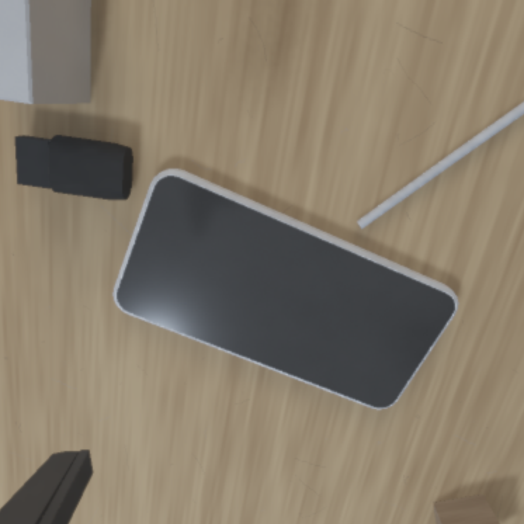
Operator: Relative to my gripper, is the plug on the left or the right?
Robot: left
Operator: tool tip to the phone, in tool frame
Robot: left by 0.2 inches, up by 0.1 inches and forward by 3.9 inches
Operator: The point at column 55, row 274: nearer than 10 inches to the end effector's fingertips? Answer yes or no.
Robot: yes
Operator: Would the gripper have to move left or right to meet the point at column 139, row 388?
Robot: left
Operator: Tool tip moves 6 inches along its heading. Still short of the plug afterwards? Answer yes or no.
Robot: no
Operator: Compute the distance along the gripper's forward axis from the finger tips to the point at column 278, row 14.
Robot: roughly 4.1 inches
Operator: Approach-axis distance from fingertips to the point at column 139, row 388, please.
Robot: roughly 4.4 inches
